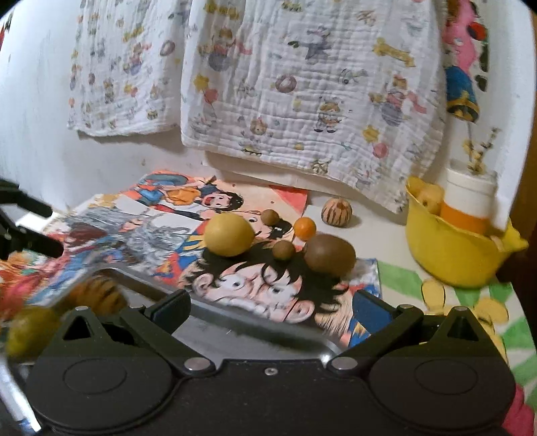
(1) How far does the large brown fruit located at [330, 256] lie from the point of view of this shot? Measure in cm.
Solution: Roughly 28.0 cm.
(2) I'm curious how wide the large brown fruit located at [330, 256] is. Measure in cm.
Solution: Roughly 6.4 cm.
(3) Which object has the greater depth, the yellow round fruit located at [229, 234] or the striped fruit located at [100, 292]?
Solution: The yellow round fruit.
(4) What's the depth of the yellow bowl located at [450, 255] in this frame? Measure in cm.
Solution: Roughly 25.9 cm.
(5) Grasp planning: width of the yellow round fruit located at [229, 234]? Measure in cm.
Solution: Roughly 6.1 cm.
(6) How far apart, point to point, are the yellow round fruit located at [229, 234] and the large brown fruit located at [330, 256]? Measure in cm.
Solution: Roughly 12.0 cm.
